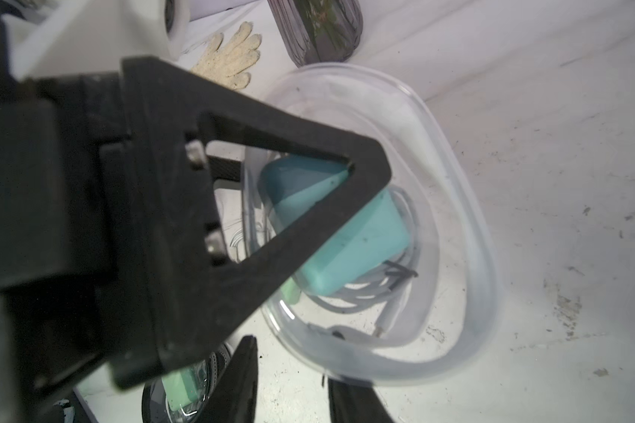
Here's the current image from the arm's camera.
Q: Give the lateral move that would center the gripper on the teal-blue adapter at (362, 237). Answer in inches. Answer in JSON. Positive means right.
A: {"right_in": 1.0}
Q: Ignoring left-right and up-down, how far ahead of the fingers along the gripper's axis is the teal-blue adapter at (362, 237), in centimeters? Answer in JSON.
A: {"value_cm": 1.3}
